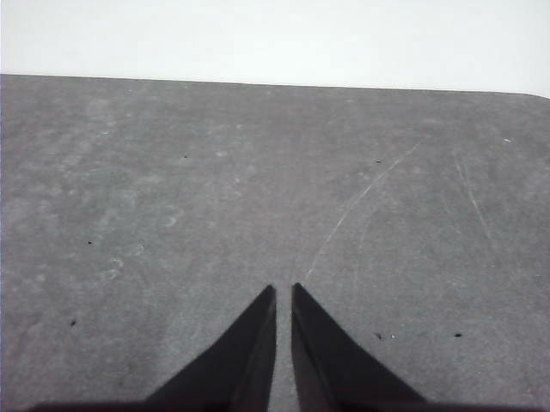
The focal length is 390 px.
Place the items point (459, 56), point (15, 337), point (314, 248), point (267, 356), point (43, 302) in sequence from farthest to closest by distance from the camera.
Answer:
point (459, 56) > point (314, 248) > point (43, 302) > point (15, 337) > point (267, 356)

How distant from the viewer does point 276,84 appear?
69.4 cm

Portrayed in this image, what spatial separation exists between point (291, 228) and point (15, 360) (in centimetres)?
21.6

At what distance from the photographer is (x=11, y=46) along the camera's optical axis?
2.115 feet

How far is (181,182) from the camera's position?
404mm

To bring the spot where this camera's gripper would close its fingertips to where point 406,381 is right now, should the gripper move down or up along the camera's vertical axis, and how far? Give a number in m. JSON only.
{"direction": "down", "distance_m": 0.075}

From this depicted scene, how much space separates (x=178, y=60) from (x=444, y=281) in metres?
0.564

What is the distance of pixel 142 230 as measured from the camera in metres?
0.334

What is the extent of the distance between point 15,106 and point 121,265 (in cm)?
40.9

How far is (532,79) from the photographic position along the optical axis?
0.698 meters

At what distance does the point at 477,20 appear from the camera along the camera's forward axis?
2.101 ft

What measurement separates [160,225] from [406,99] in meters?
0.499

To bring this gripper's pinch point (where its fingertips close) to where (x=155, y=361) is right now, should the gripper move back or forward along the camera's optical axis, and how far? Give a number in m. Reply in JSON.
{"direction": "forward", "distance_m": 0.107}

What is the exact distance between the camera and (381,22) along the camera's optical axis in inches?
25.17

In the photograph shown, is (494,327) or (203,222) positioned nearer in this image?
(494,327)

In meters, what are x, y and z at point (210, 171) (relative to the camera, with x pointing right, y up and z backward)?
(-0.079, 0.037, -0.426)

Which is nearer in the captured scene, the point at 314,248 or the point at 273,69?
the point at 314,248

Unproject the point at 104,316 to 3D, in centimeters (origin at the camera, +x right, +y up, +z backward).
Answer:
(-11.7, -7.4, -25.6)

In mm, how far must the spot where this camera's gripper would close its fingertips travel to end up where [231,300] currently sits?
159

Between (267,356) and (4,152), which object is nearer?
(267,356)

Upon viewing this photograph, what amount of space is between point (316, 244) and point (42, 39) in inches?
23.98

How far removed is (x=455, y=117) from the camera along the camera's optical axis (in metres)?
0.609

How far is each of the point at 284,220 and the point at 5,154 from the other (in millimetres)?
325

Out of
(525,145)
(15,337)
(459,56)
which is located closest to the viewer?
(15,337)

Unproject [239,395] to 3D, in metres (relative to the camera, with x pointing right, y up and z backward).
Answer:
(-0.008, -0.034, -0.069)

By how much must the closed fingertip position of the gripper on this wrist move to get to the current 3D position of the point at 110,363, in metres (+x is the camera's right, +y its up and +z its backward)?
(-0.101, -0.064, -0.105)

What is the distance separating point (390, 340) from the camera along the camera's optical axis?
0.829 ft
